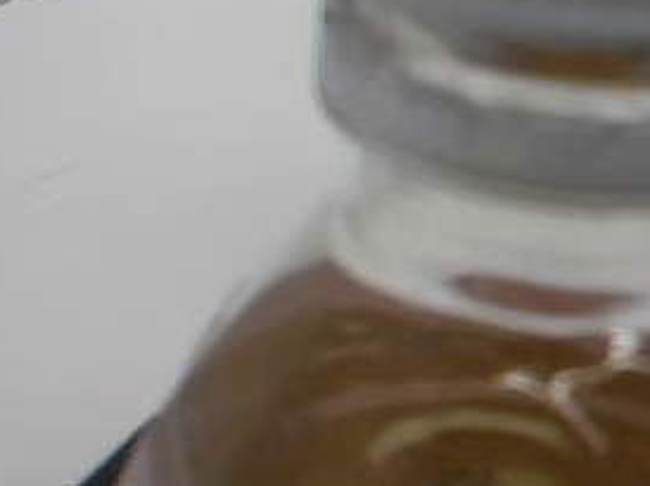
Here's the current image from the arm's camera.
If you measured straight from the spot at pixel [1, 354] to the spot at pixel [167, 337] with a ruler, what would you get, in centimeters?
4.5 centimeters
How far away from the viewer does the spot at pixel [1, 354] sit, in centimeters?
35.0 centimeters
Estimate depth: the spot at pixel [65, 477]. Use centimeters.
30.6 centimeters
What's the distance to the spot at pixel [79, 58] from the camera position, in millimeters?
531 millimeters
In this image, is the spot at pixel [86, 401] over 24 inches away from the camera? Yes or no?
no
